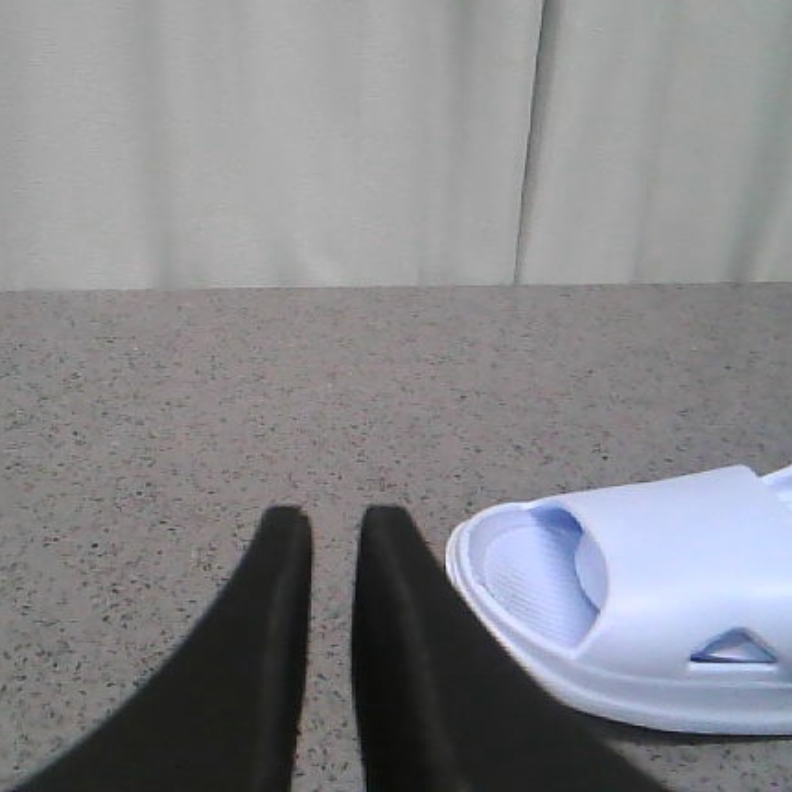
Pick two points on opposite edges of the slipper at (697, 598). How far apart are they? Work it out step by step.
Physical size ≈ 9.5 cm
Endpoints: (684, 478), (712, 732)
Size in the image = √((712 - 684)² + (732 - 478)²) = 256 px
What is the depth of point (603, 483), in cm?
44.1
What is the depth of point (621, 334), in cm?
60.2
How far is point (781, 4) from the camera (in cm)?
62.5
